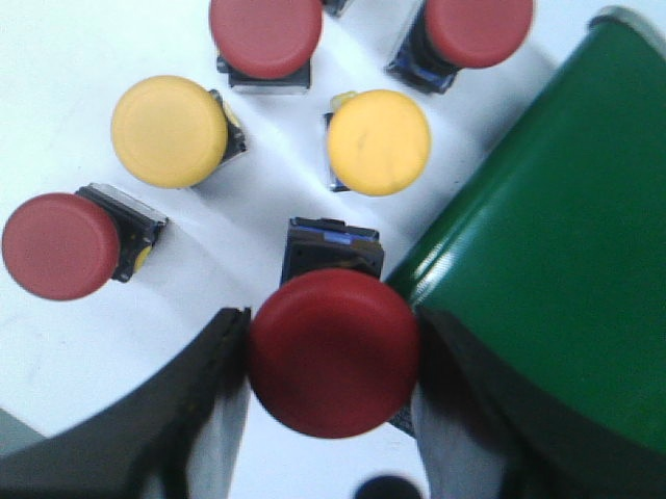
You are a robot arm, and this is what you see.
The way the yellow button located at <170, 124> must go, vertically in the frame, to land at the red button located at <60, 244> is down.
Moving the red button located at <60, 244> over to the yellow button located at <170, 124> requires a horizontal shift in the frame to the right.
